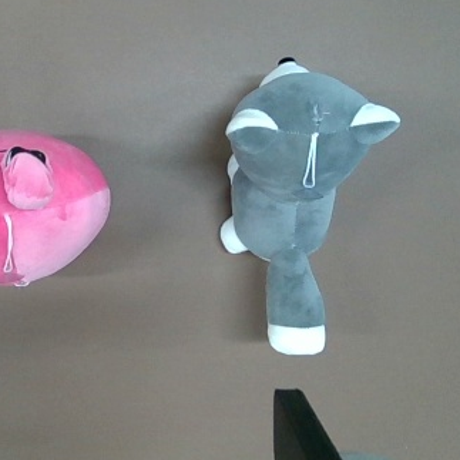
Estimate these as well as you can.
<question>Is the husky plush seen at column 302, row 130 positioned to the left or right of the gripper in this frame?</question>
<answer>right</answer>
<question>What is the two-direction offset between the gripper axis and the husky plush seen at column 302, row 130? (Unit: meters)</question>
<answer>0.137 meters to the right / 0.083 meters up</answer>
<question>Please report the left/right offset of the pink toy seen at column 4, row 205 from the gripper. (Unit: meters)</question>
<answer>0.102 meters to the left</answer>
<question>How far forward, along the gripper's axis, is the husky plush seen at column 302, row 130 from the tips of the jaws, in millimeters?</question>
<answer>288 millimeters</answer>
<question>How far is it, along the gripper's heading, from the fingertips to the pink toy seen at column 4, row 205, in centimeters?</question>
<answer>28.6 centimeters</answer>
